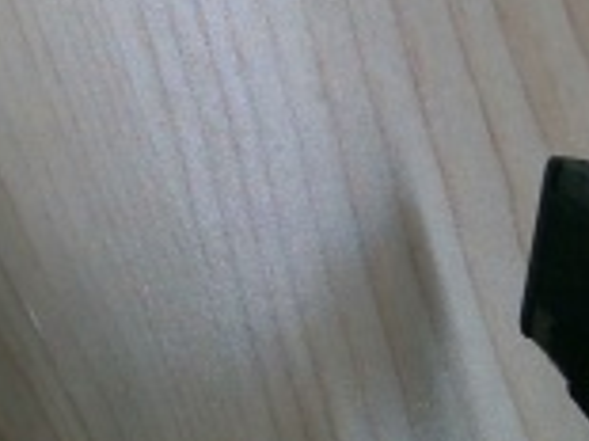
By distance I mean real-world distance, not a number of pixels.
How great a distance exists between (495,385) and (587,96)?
0.156ft

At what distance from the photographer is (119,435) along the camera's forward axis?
11.6 cm

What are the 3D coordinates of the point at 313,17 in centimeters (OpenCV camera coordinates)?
(0.3, -3.1, 12.7)

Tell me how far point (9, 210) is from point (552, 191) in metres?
0.070

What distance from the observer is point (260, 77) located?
0.409ft

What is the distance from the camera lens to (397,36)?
5.15 inches

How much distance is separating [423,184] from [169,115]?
1.58 inches

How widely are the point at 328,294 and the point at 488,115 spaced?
0.038 m

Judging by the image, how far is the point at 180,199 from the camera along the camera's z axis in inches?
4.73

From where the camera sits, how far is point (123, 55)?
119 millimetres

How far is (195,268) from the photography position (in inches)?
4.74

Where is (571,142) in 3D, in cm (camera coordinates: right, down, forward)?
(4.2, -1.2, 13.8)

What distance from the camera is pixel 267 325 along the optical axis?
0.403 feet

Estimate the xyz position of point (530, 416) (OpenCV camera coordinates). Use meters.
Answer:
(0.034, 0.029, 0.133)

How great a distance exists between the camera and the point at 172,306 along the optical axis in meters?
0.119

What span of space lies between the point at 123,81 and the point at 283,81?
0.024m

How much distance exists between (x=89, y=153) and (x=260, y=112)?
0.026 meters

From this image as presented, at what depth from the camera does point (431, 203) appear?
13.1cm
